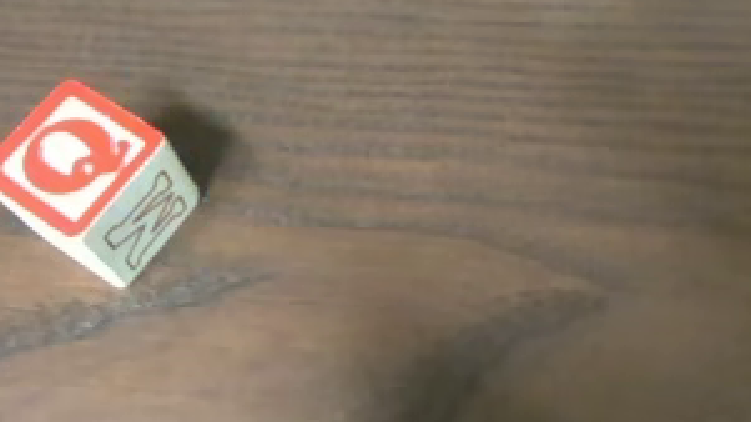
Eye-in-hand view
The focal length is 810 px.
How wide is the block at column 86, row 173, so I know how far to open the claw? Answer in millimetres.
~40 mm.
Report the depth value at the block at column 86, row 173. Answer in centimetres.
~17.1 cm.
